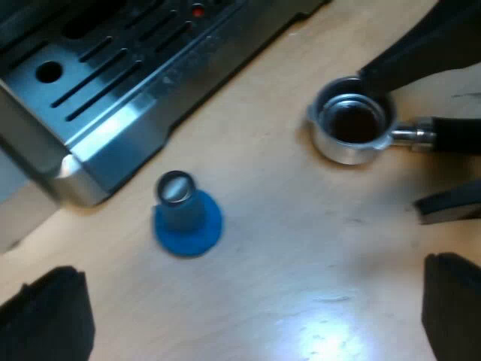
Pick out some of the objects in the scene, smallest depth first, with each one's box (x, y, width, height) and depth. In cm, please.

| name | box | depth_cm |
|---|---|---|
| blue coffee tamper | [153, 171, 69, 86] | 29.5 |
| silver espresso machine | [0, 0, 328, 207] | 31.3 |

